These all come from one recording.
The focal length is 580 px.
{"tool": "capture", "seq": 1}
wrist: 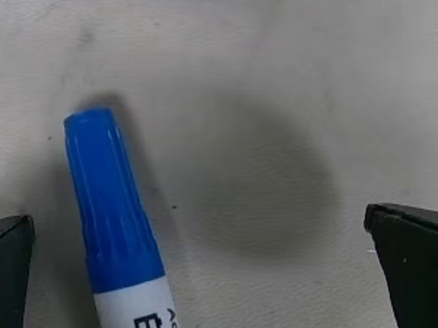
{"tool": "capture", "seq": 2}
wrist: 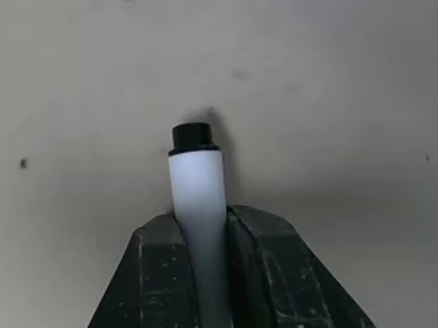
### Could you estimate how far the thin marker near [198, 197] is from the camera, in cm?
9.9 centimetres

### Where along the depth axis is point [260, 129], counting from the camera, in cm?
11.6 centimetres

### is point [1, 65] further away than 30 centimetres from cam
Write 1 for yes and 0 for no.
0

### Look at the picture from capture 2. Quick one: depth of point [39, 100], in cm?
11.7 centimetres

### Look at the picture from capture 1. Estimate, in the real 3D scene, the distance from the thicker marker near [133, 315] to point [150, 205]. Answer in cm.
2.4 centimetres

